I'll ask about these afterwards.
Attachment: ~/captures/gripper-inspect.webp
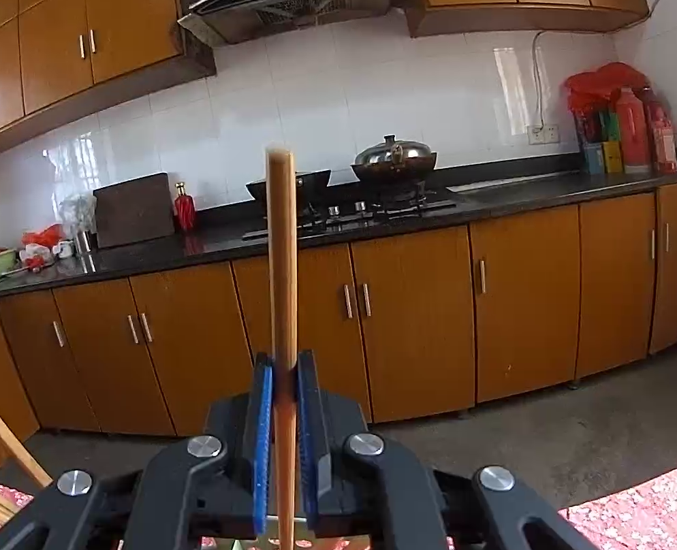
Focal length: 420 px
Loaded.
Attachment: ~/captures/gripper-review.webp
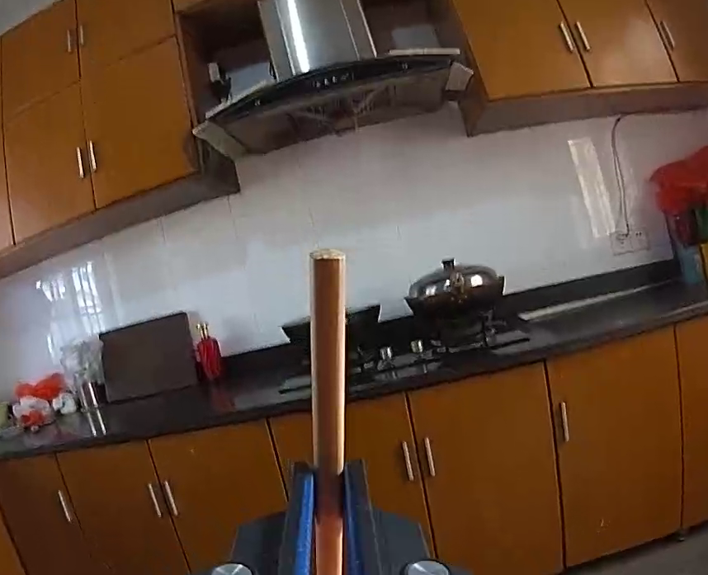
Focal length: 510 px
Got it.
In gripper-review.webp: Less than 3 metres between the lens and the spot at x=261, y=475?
yes
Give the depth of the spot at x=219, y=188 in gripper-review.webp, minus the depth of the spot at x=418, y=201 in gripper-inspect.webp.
0.32 metres
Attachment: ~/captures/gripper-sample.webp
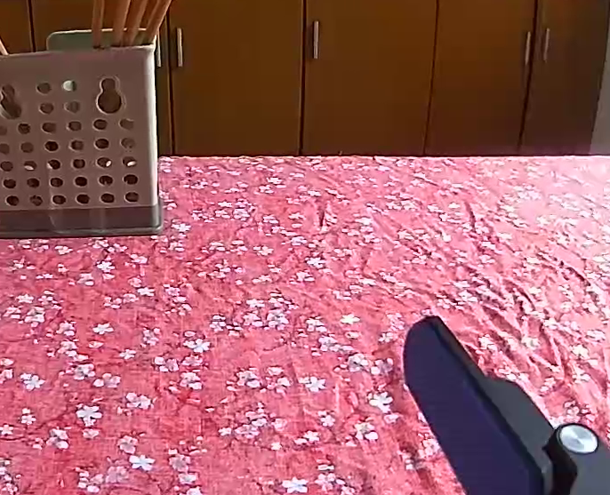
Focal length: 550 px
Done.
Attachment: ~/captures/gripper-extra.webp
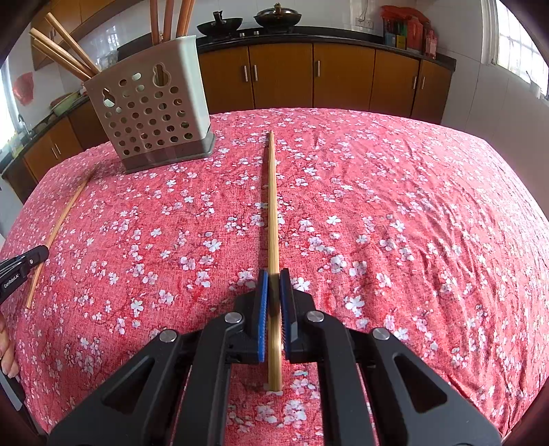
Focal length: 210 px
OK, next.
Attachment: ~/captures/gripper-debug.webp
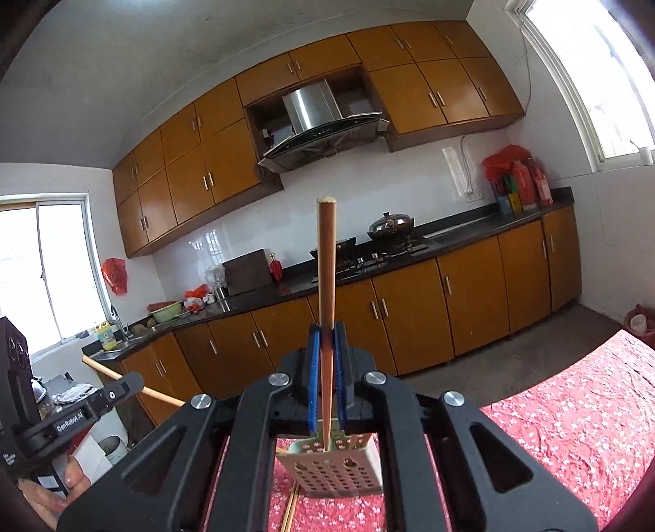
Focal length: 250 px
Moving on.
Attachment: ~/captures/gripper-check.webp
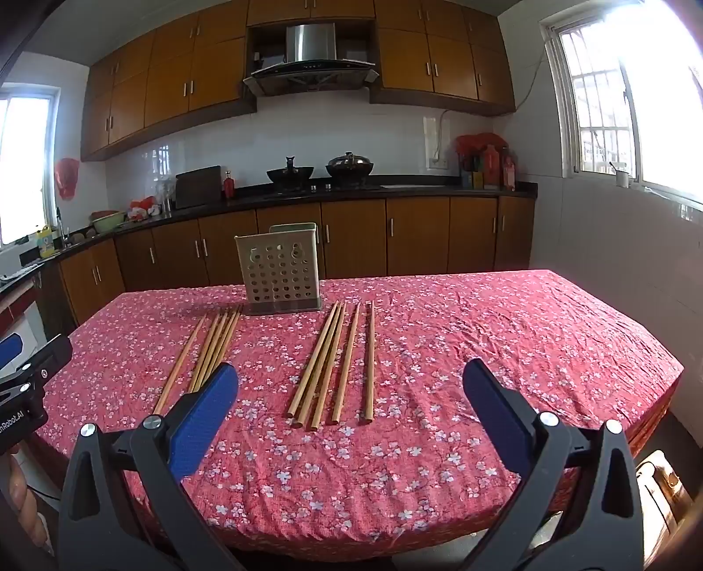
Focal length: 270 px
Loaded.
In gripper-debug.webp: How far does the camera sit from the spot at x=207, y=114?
roughly 1.55 metres
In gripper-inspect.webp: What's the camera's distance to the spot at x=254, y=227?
roughly 1.55 metres
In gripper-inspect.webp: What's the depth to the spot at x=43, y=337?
roughly 1.41 metres
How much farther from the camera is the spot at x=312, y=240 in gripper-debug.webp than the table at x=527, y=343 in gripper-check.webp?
1.63 metres
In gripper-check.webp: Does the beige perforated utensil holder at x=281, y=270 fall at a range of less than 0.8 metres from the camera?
yes
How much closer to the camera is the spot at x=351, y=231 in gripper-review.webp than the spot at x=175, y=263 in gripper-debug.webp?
0.34 metres
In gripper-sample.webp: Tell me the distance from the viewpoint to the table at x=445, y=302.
roughly 0.36 metres
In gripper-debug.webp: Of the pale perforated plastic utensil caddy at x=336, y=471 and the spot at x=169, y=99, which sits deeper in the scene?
the spot at x=169, y=99
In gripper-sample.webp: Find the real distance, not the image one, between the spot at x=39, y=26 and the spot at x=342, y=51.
roughly 0.86 metres
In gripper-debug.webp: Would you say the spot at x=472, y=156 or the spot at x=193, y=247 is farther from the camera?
the spot at x=193, y=247
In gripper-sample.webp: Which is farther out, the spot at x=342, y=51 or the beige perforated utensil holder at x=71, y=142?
the spot at x=342, y=51
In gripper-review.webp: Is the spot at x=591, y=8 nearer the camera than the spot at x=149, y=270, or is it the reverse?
the spot at x=591, y=8
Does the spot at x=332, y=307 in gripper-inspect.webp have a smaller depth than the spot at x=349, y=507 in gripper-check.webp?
no
